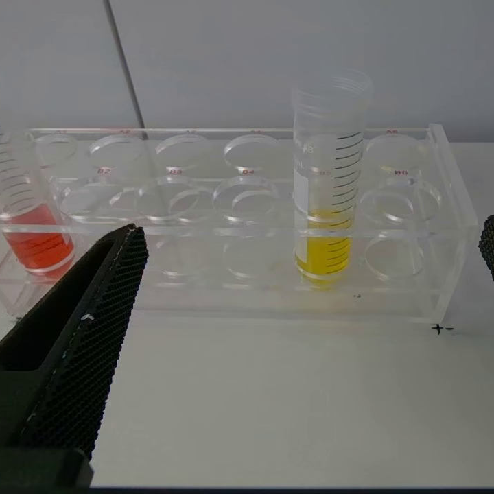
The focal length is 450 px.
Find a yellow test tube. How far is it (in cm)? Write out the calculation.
Location: (327, 178)
Edges: (294, 174), (359, 180)
Size in pixels = sqrt((359 - 294)^2 + (180 - 174)^2) = 65 px
True size: about 2.6 cm
Depth = focal length * true size / size in pixels = 450 * 2.6 / 65 = 18.0 cm
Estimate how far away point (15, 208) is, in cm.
21.3
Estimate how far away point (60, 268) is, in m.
0.236
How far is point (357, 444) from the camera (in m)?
0.195
